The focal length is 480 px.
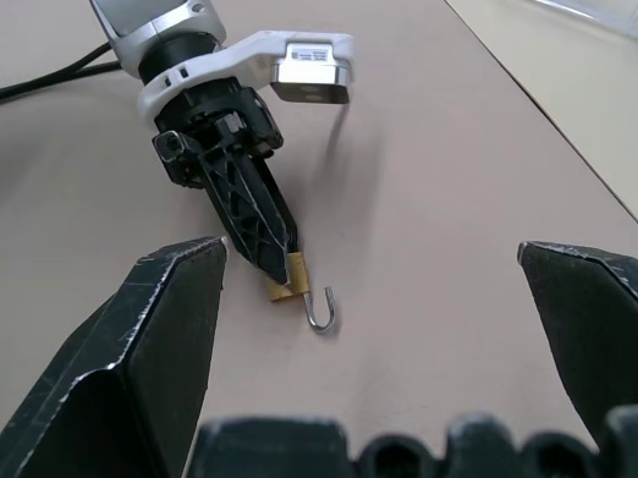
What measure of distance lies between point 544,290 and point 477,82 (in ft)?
1.02

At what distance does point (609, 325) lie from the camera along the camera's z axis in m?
0.07

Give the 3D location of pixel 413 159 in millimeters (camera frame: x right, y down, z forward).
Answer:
(63, -53, 316)

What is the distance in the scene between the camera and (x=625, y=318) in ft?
0.22

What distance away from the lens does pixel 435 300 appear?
0.26m

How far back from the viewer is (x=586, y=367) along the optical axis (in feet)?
0.26

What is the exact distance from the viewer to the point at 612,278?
0.07 meters

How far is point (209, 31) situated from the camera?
245 mm

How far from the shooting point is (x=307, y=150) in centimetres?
31.8

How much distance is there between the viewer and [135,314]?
66 millimetres

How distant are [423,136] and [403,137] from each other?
14mm

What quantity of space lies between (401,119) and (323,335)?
17.1 centimetres

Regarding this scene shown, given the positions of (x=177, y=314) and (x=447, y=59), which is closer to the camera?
(x=177, y=314)

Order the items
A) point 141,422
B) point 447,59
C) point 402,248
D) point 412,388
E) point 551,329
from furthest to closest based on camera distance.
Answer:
1. point 447,59
2. point 402,248
3. point 412,388
4. point 551,329
5. point 141,422

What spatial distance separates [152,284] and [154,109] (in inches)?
7.32

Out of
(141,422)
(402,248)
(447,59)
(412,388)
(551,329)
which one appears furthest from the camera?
(447,59)

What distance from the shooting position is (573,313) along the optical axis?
8.2 cm

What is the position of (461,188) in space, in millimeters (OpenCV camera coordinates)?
(91, -33, 303)

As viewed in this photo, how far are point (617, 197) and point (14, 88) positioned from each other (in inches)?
16.35

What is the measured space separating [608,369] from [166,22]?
9.28 inches

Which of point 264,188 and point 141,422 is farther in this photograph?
point 264,188

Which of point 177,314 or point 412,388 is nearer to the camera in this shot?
point 177,314

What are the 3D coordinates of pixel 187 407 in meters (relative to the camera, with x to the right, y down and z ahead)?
(-0.020, 0.026, 0.077)
